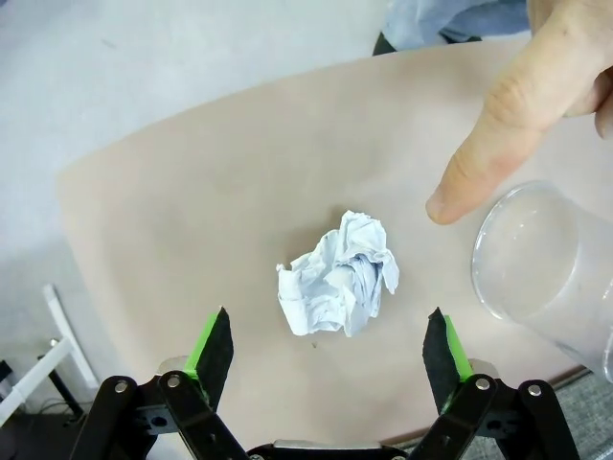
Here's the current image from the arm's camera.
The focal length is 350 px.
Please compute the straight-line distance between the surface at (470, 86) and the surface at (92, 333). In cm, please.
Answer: 148.7
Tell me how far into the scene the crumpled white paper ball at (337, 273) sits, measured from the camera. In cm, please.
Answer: 14.1
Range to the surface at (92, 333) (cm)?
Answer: 117.9
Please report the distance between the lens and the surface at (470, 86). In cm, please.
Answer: 16.2
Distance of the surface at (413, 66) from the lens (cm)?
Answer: 15.9
